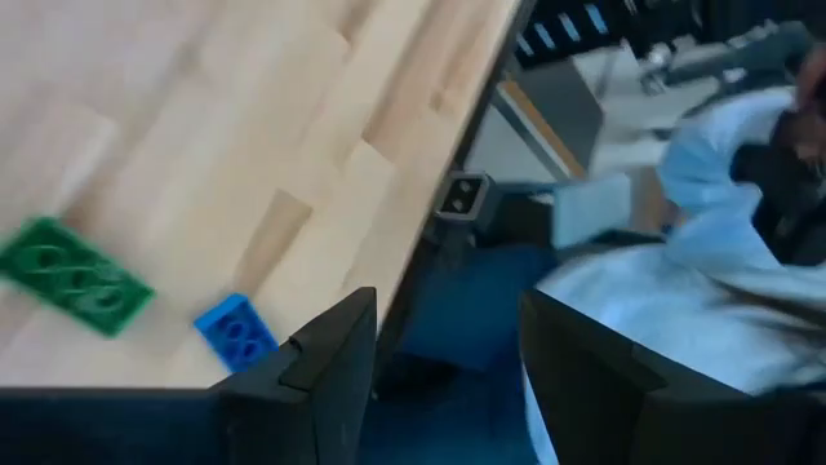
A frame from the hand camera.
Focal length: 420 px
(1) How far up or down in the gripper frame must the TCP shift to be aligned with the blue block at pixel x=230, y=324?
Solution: 0.083 m down
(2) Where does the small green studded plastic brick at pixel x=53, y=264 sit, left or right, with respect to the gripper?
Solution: Left
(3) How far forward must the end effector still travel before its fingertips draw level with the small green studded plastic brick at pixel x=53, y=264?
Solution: Approx. 0.086 m
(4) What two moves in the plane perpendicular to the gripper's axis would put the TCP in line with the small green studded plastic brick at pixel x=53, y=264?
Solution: 0.186 m to the left; 0.025 m down
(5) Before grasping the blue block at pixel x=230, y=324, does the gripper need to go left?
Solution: Yes
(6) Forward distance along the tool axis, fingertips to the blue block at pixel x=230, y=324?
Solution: Approx. 0.125 m
